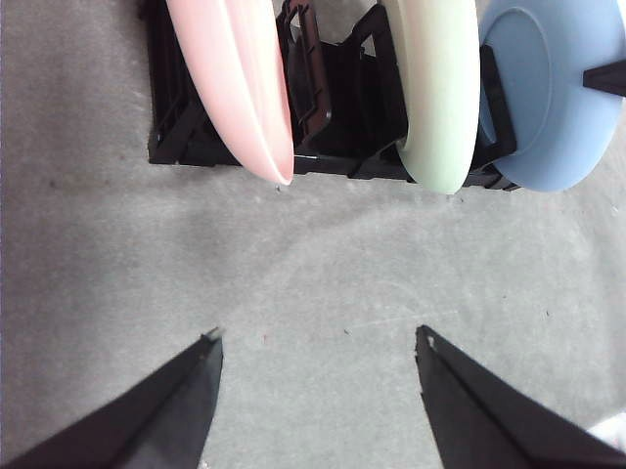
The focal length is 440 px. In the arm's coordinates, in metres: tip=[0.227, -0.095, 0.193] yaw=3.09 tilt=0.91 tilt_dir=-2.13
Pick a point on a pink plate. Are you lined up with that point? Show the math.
Pink plate: at (227, 36)
Where the gripper would land if lowered straight down: (165, 385)
Offset right in the image ≈ -0.030 m, ignoring height (the point only appears right of the landing spot because of the viewpoint)
Offset up in the image ≈ 0.113 m
Image right, in the arm's axes = (cos(yaw), sin(yaw)) = (cos(3.09), sin(3.09)) = (-0.999, 0.052)
Image up, in the arm's axes = (-sin(yaw), cos(yaw)) = (-0.052, -0.999)
Move = offset right × image right + offset up × image up = -0.030 × (-0.999, 0.052) + 0.113 × (-0.052, -0.999) = (0.024, -0.114) m
Goal = tip + move = (0.227, -0.095) + (0.024, -0.114) = (0.251, -0.209) m
Length of the move = √(0.024² + (-0.114)²) = 0.116 m
Lined up (within 0.02 m)? 0.116 ≥ 0.02, so no
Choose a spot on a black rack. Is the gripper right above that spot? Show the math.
Black rack: at (346, 98)
Where the gripper would land if lowered straight down: (165, 385)
Offset right in the image ≈ 0.108 m
Offset up in the image ≈ 0.229 m
Image right, in the arm's axes = (cos(yaw), sin(yaw)) = (cos(3.09), sin(3.09)) = (-0.999, 0.052)
Image up, in the arm's axes = (-sin(yaw), cos(yaw)) = (-0.052, -0.999)
Move = offset right × image right + offset up × image up = 0.108 × (-0.999, 0.052) + 0.229 × (-0.052, -0.999) = (-0.120, -0.223) m
Goal = tip + move = (0.227, -0.095) + (-0.120, -0.223) = (0.107, -0.318) m
Length of the move = √((-0.120)² + (-0.223)²) = 0.253 m
Lined up (within 0.02 m)? 0.253 ≥ 0.02, so no
